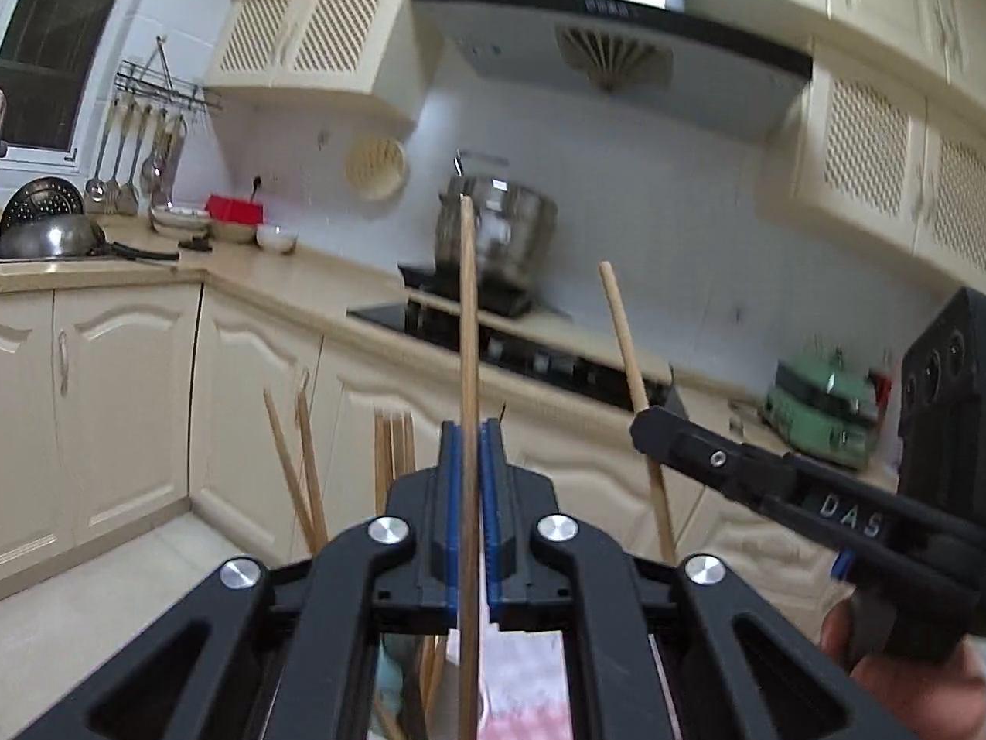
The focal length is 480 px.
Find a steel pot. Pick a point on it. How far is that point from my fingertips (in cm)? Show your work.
Where the fingertips would meet: pixel (464, 440), depth ~ 13.1 cm
Steel pot: pixel (514, 218), depth ~ 104.1 cm
Ahead = object depth - fingertip depth = 104.1 - 13.1 = 91.0 cm
Right of the fingertips ~ 10.9 cm
Down from the fingertips ~ -25.1 cm
Distance = sqrt(ahead**2 + right**2 + down**2) = sqrt(91.0**2 + 10.9**2 + (-25.1)**2) = 95.0 cm
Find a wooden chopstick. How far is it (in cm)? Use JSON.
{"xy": [471, 638], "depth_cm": 9.8}
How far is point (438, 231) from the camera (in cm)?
110.0
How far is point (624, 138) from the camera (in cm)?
126.0
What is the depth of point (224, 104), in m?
1.491
